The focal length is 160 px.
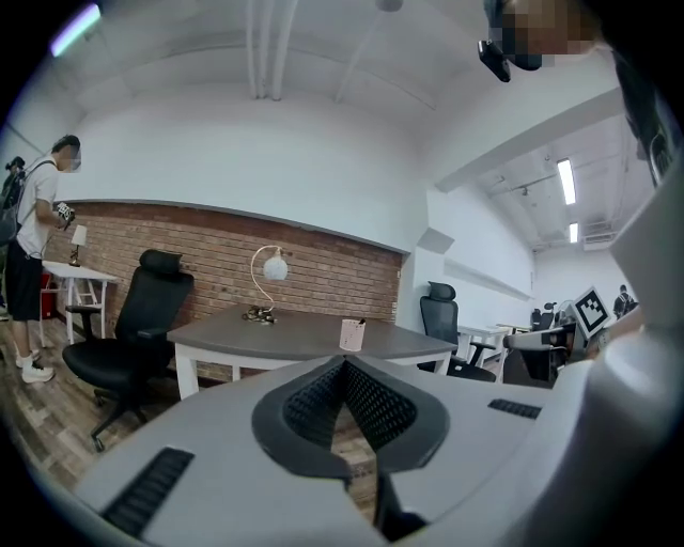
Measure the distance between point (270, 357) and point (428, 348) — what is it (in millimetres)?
662

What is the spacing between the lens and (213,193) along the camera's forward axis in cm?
95.3

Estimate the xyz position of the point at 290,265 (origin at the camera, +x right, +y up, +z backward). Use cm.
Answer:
(-41.9, 6.1, -124.6)

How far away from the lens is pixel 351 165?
134.9 cm

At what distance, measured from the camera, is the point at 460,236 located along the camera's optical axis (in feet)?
5.993

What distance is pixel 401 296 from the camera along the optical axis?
60.10 inches

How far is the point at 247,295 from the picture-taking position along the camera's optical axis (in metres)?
1.119

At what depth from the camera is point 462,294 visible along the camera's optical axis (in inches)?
73.31

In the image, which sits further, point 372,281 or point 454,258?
point 454,258

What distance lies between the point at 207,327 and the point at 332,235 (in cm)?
112.8

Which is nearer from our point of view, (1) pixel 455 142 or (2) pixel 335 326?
(2) pixel 335 326

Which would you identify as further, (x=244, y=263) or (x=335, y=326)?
(x=244, y=263)

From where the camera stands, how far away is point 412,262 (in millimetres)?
1466

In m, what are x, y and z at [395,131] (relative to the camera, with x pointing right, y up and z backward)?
(0.675, 1.801, -1.606)

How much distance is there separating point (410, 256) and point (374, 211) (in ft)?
1.833

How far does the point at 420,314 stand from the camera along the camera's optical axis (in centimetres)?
139.4

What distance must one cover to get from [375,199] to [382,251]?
0.503 meters

